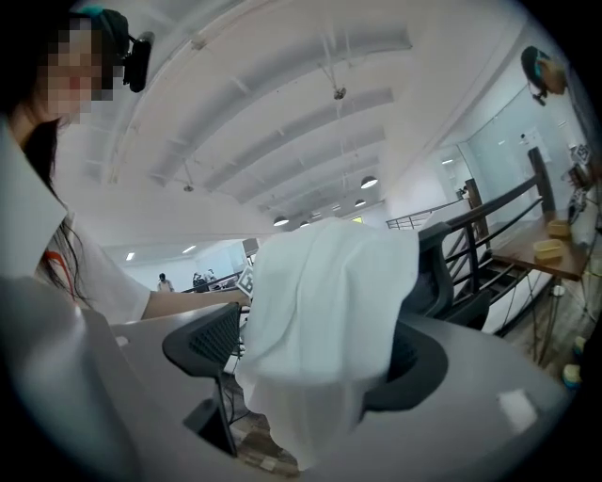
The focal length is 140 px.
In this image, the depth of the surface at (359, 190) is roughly 6439 millimeters.
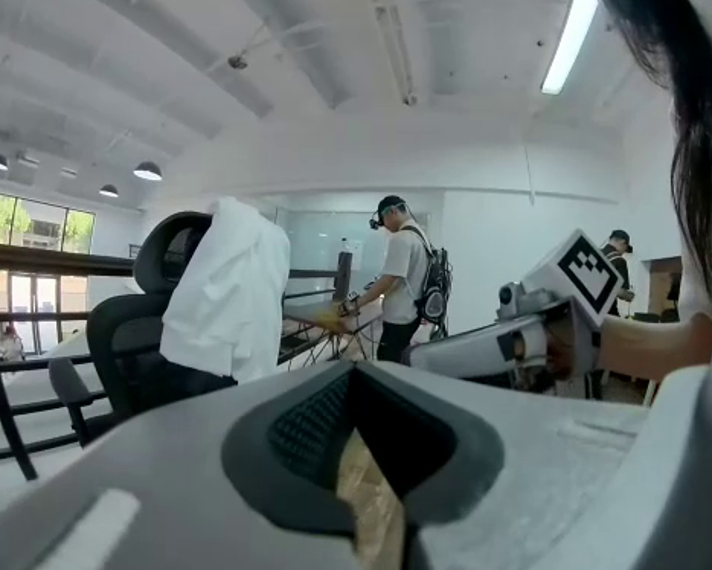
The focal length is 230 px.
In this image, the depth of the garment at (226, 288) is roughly 318 millimeters.
